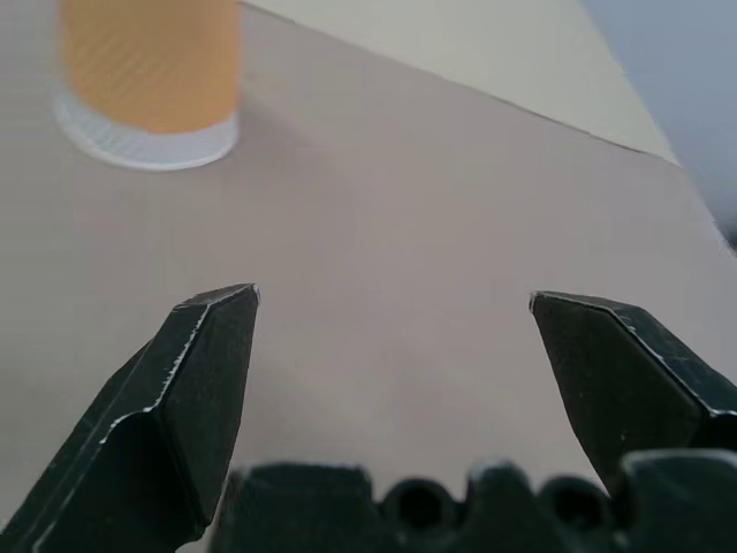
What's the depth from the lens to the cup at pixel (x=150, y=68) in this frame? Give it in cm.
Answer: About 16.0 centimeters
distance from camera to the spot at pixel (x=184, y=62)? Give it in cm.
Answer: About 16.6 centimeters
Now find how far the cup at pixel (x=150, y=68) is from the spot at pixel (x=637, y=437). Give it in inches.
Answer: About 7.0 inches
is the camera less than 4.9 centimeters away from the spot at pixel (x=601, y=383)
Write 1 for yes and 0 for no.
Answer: 0
